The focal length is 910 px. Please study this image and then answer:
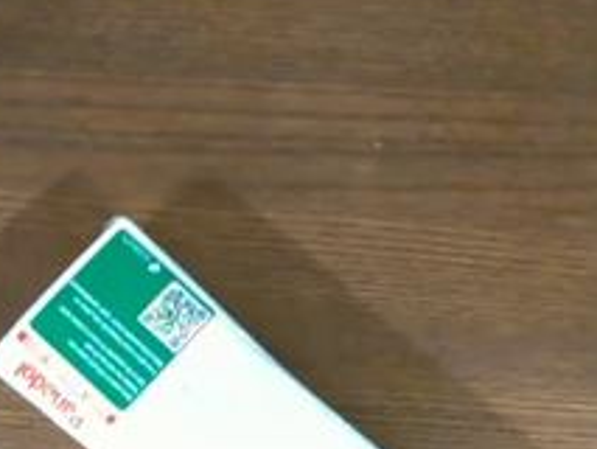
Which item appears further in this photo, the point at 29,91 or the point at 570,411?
the point at 29,91

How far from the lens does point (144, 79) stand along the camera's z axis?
0.906 feet

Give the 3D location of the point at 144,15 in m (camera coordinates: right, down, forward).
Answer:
(-0.044, -0.061, 0.279)

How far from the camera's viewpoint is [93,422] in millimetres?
230

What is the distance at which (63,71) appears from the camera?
0.910 feet

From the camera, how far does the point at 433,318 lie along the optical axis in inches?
10.29

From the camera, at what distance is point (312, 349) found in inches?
10.29

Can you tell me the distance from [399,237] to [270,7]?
0.078 metres

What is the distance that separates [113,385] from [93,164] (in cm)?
7.1

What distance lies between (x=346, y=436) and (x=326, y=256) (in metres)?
0.058

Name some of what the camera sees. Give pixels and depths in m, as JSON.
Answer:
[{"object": "white box", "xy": [222, 444], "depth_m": 0.228}]

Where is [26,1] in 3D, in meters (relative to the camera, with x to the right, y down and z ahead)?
(-0.078, -0.064, 0.281)

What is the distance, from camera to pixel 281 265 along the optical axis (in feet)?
0.871

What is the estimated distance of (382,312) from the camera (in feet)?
0.860

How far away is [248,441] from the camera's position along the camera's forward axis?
0.228m

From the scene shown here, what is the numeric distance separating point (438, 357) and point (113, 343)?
9.1 centimetres
